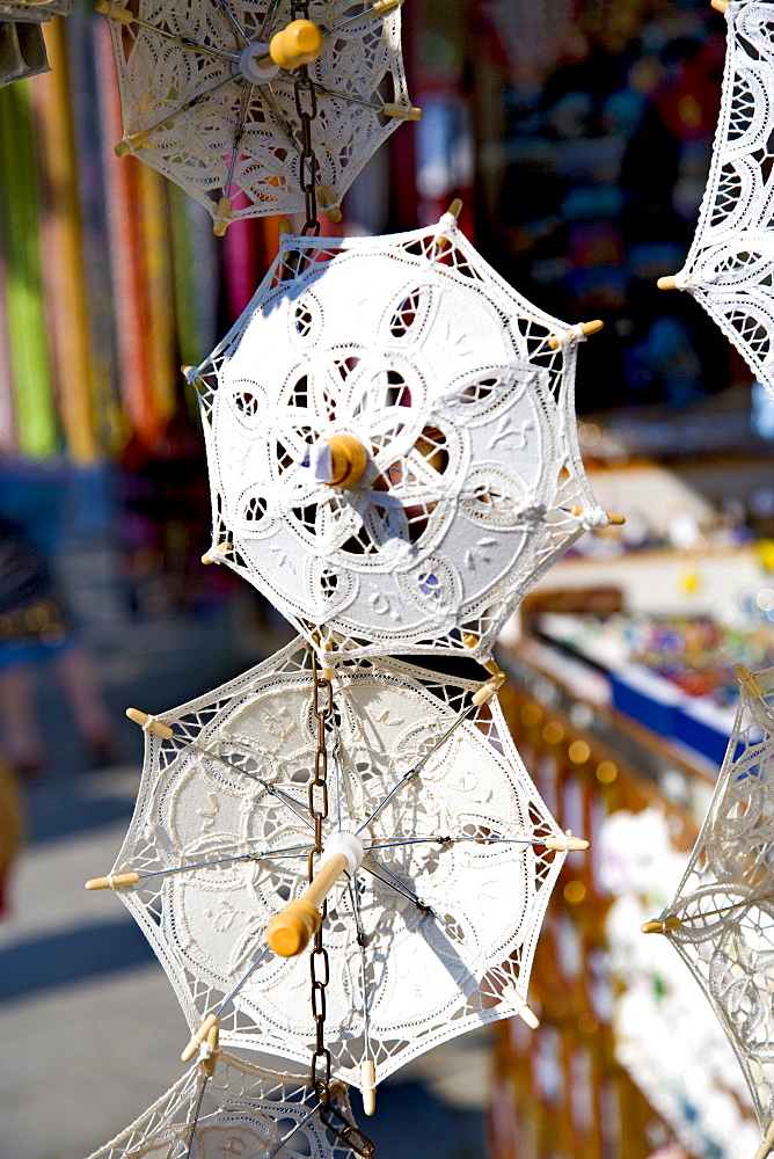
Is the hanging umbrella at column 382, row 843 out past 0.43 m from the camera?
Yes.

Estimate depth: the umbrella handle shaft at column 305, row 910. Give it in meters. A rough figure will do. Digits only.
0.81

how far away is pixel column 413, row 278 from the camera in this shot
Give it in meters. A rough figure will do. Digits only.
0.87

Tell me the distance from the viewpoint to pixel column 206, row 838. Give it in meters. A rough figure will do. Digits only.
0.95

Let me know the depth of the metal chain at column 318, row 946. Give it in meters. A rough figure will do. Digits only.
0.88

